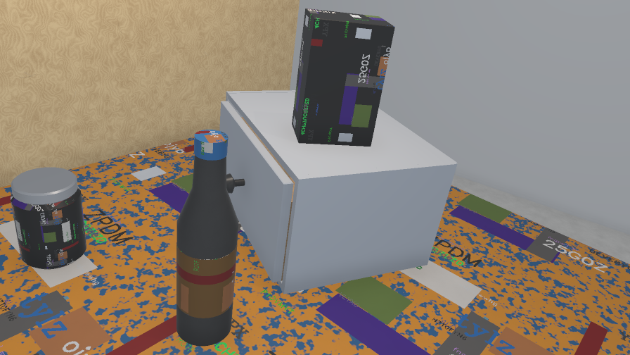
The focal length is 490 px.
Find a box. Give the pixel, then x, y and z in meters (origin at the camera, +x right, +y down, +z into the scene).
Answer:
(340, 77), at (0.031, -0.121, 0.589)

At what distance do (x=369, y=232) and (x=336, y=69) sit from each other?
0.207m

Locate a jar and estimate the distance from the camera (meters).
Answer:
[48, 217], 0.555 meters

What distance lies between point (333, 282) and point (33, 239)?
14.34 inches

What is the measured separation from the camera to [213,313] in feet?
1.648

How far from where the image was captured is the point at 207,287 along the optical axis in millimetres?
483

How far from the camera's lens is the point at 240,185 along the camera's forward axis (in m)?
0.675

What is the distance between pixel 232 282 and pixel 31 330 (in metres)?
0.216

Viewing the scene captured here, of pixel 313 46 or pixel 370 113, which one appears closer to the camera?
pixel 313 46

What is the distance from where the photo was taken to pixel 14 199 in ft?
1.821

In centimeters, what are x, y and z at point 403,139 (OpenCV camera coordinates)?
(12.5, -5.4, 68.3)

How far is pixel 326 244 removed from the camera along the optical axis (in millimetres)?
599

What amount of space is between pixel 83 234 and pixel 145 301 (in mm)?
126

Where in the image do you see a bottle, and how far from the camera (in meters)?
[207, 246], 0.460 meters

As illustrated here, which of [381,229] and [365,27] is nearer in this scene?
[365,27]

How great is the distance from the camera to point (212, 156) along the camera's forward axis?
1.423 ft

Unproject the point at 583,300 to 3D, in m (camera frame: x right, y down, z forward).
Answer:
(0.374, 0.171, 0.679)

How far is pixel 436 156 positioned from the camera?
2.116ft

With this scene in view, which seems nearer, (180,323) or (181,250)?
(181,250)

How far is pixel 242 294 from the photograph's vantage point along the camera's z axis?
0.599m
